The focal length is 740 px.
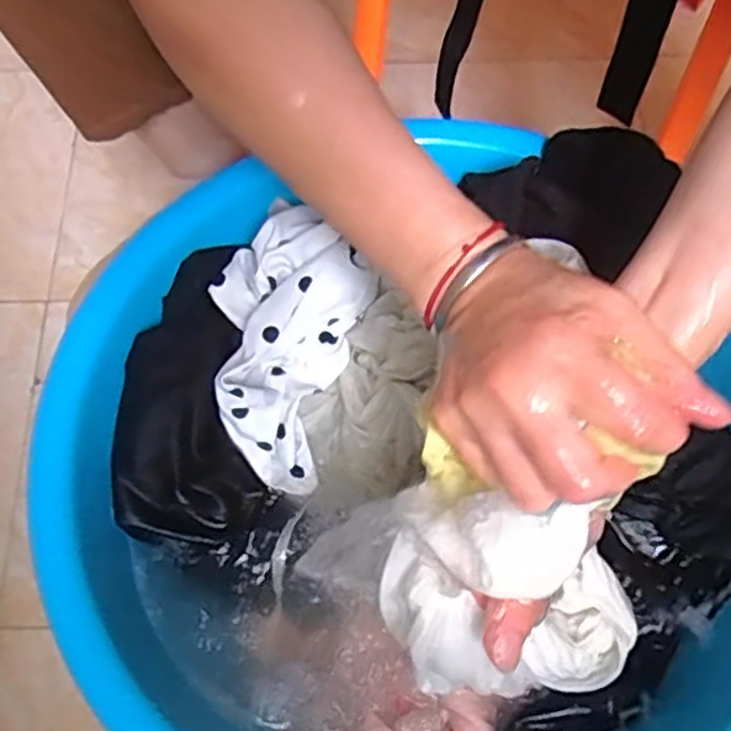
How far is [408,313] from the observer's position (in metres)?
0.49

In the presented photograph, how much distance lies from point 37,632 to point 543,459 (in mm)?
458

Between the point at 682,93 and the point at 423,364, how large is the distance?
359 mm

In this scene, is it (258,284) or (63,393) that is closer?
(63,393)

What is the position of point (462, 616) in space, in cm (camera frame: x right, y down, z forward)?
(4.7, 12.2, 35.1)

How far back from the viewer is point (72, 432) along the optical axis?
46.4 cm

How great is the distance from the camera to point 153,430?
504 mm

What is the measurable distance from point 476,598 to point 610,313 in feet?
0.47

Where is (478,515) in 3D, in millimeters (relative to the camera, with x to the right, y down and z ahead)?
(49, 66, 319)

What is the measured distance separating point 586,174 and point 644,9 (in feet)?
0.35

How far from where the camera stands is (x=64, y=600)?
0.41m

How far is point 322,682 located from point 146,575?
0.461 ft

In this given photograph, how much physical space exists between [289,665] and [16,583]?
0.26 metres

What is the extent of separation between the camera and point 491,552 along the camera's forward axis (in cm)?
30.8

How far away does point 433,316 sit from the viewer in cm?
35.3

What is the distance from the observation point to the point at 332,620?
491mm

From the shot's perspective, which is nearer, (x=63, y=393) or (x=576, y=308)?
(x=576, y=308)

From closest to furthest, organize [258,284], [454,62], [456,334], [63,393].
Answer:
[456,334] < [63,393] < [258,284] < [454,62]

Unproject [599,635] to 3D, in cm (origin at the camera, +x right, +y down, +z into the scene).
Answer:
(14.2, 16.5, 44.5)

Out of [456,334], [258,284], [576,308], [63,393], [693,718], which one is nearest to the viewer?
[576,308]

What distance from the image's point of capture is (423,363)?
0.49m

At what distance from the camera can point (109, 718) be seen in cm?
38.2

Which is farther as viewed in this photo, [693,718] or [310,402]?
[310,402]
